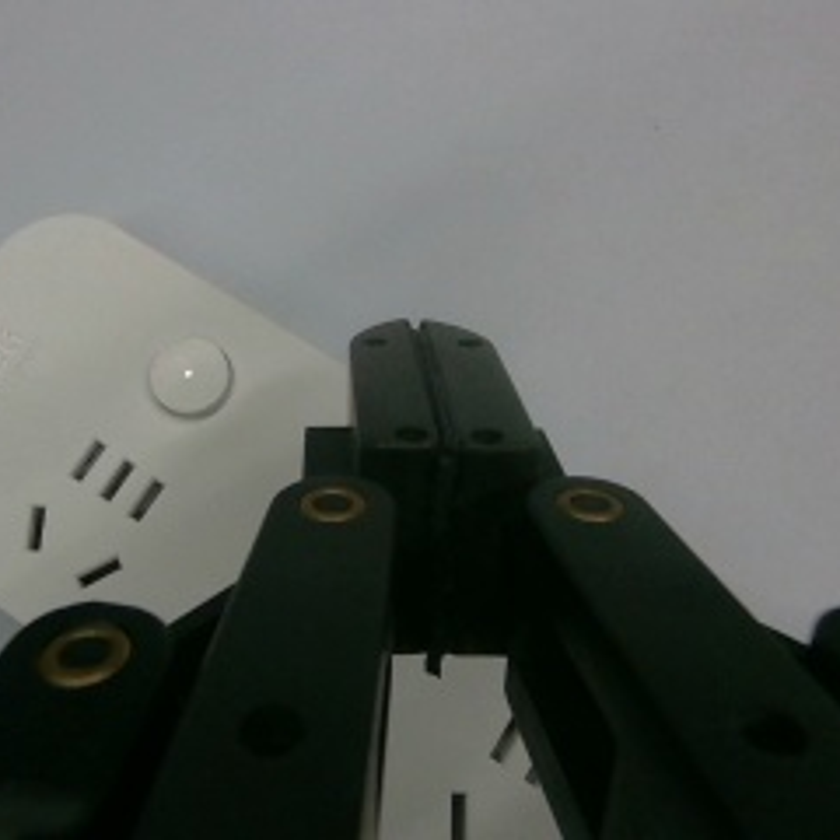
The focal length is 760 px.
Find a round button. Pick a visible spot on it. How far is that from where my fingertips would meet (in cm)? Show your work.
Where the fingertips would meet: at (394, 387), depth ~ 10.8 cm
Round button: at (194, 365), depth ~ 13.7 cm
Ahead = object depth - fingertip depth = 13.7 - 10.8 = 2.9 cm
Right of the fingertips ~ -3.5 cm
Down from the fingertips ~ -0.5 cm
Distance = sqrt(ahead**2 + right**2 + down**2) = sqrt(2.9**2 + (-3.5)**2 + (-0.5)**2) = 4.6 cm
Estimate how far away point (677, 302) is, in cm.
17.4
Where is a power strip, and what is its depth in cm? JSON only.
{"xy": [78, 446], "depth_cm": 13.5}
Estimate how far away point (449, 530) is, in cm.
8.5
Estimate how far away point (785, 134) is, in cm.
18.4
